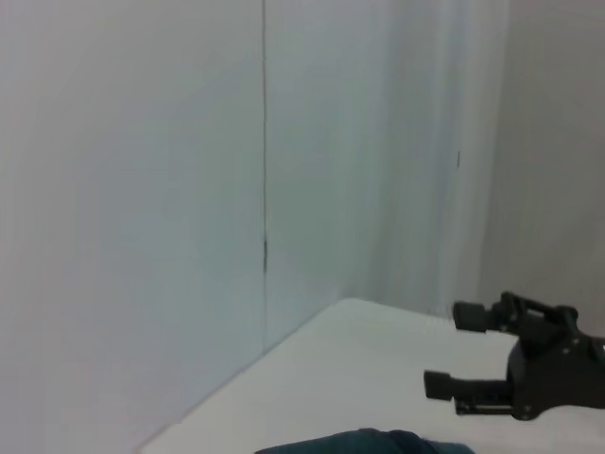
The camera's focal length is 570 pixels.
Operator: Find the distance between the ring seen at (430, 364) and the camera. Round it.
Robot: can't see any ring
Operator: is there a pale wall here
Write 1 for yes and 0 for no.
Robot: 1
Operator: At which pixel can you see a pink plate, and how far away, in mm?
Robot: not in this picture
